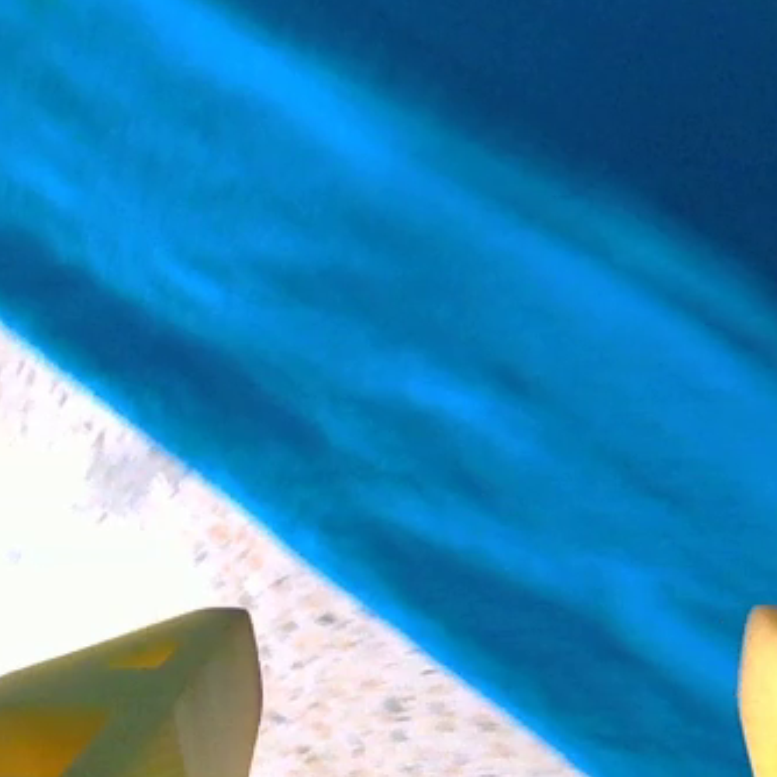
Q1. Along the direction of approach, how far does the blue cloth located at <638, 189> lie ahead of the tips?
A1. 6.3 cm

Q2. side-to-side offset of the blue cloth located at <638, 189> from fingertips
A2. right: 2.1 cm

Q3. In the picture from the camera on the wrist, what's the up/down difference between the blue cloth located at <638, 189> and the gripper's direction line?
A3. up: 2.9 cm

